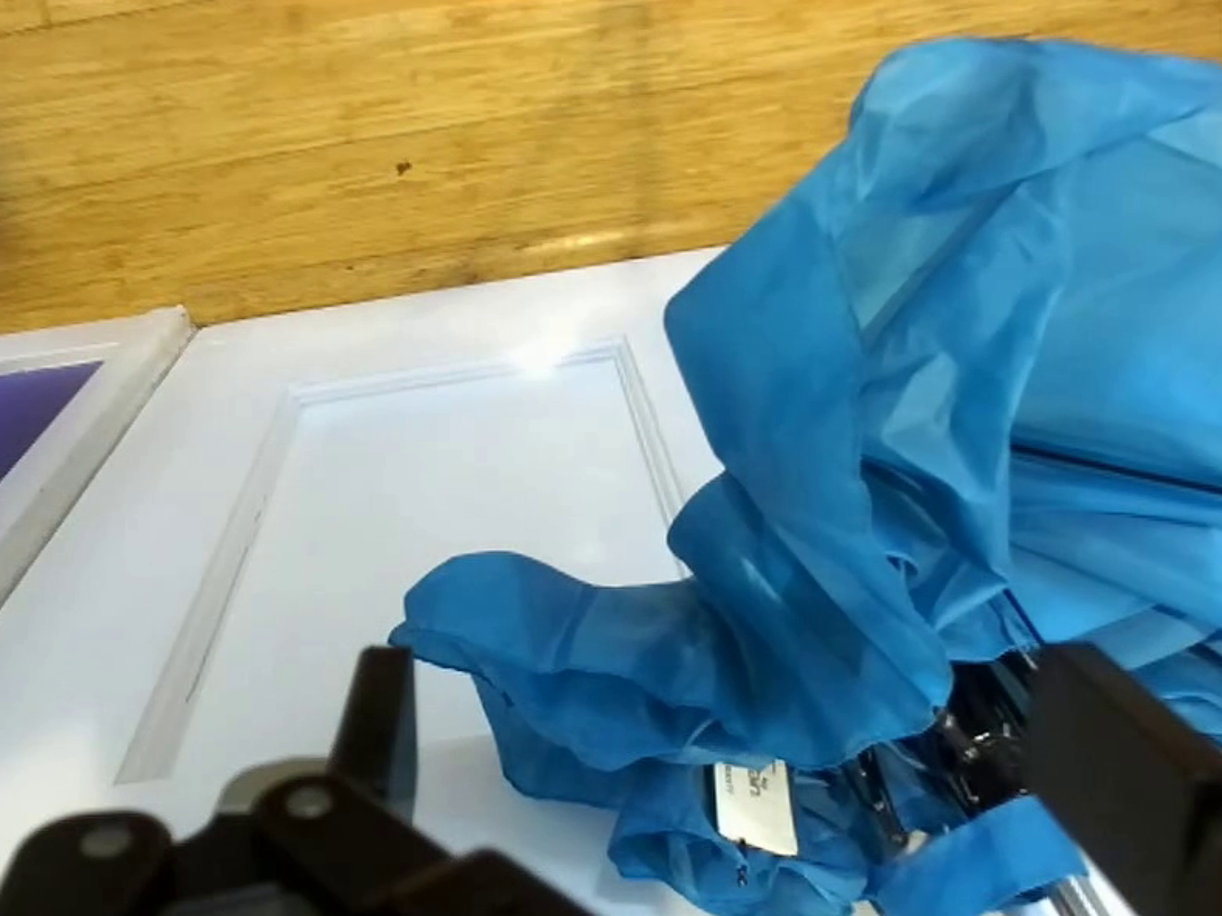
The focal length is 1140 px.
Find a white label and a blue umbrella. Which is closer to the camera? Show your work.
White label: at (755, 809), depth ≈ 38.0 cm
Blue umbrella: at (949, 400), depth ≈ 32.9 cm
Depths: 32.9 < 38.0
Closer to the camera: blue umbrella
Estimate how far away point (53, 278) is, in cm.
119.6
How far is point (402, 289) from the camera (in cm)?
122.0
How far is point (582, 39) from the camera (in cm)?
110.4
